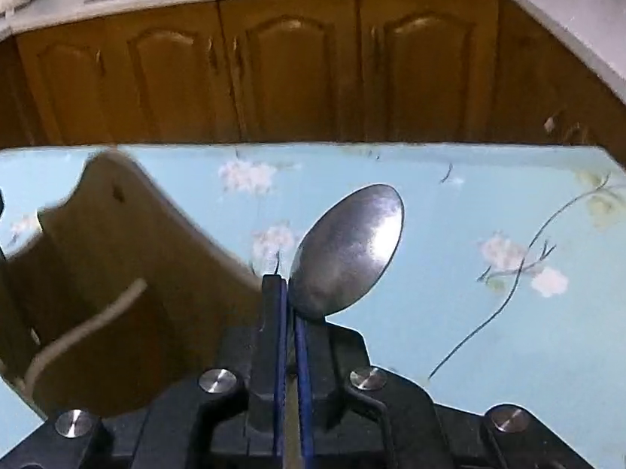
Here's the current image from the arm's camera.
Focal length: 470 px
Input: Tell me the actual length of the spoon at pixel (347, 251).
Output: 4 cm
